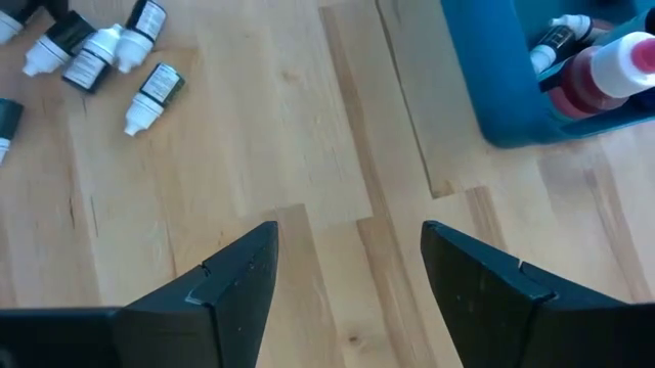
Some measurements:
what's the side-to-side gap from the fingers to the black food-coloring bottle seen at (51,51)
I need it in millimeters. Probably 176 mm to the left.
Where is the black food-coloring bottle seen at (51,51) vertically relative to where my hand is pointing, in the wrist camera image, in millimeters? Offset is 60 mm up.
How far forward is the black food-coloring bottle seen at (51,51), measured from the fingertips along where the gripper points, in millimeters? Approximately 118 mm.
